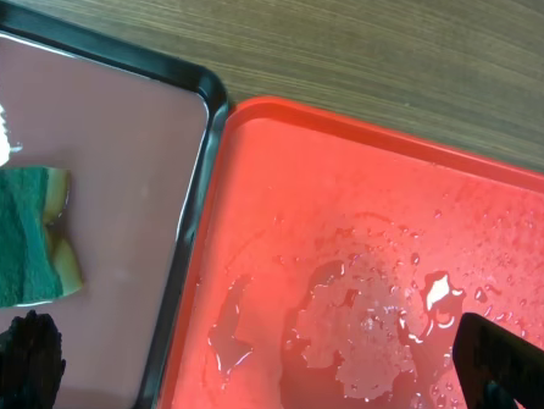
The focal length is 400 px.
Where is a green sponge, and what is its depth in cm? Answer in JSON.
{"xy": [20, 194], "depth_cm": 25.4}
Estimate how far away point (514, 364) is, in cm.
7.0
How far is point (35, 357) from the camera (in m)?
0.082
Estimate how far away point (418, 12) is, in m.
0.363
